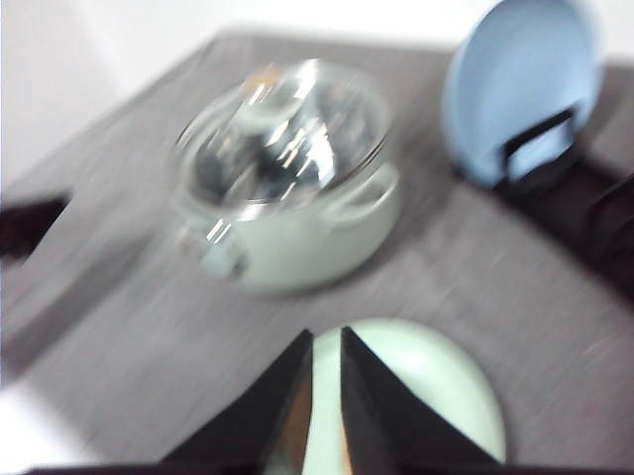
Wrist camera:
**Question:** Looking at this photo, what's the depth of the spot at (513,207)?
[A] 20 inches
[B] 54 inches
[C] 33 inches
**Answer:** [A]

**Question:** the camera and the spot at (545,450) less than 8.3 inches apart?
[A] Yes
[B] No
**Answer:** [B]

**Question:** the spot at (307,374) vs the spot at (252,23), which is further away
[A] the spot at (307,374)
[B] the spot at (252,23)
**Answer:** [B]

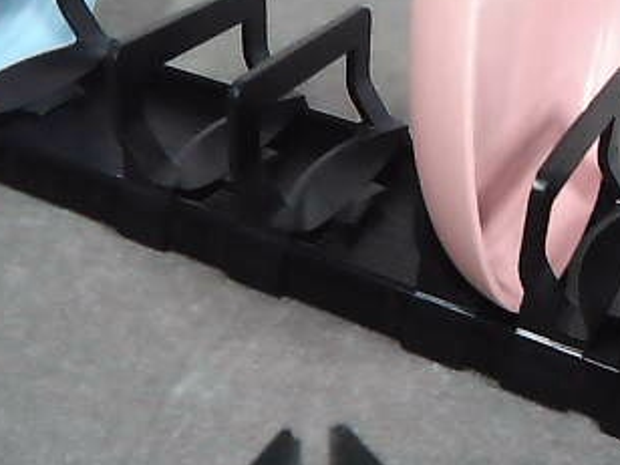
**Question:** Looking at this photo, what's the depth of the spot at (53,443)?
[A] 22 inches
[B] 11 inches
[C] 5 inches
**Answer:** [B]

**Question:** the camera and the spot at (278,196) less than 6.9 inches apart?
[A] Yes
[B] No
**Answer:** [B]

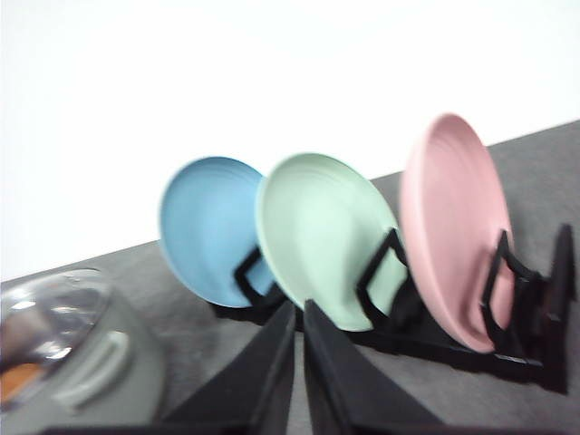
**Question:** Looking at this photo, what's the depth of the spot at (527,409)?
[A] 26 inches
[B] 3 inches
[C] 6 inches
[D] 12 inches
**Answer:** [D]

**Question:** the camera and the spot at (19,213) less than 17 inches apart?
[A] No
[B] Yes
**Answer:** [A]

